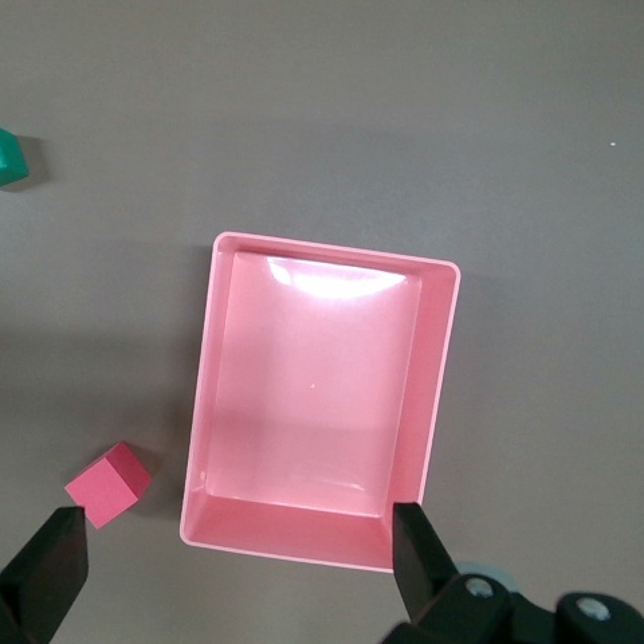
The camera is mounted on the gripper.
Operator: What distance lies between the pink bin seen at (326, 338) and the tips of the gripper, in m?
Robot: about 0.449 metres
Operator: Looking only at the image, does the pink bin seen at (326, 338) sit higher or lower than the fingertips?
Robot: higher
